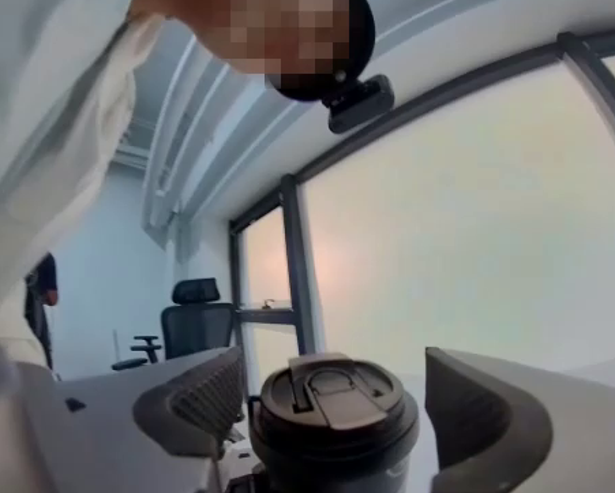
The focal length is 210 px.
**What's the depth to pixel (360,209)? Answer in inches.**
Around 40.3 in

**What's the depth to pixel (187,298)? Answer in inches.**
Around 50.5 in

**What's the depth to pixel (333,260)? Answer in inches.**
Around 43.6 in

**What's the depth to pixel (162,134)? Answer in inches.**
Around 44.9 in

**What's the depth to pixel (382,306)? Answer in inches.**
Around 34.1 in

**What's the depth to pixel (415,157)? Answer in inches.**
Around 33.0 in

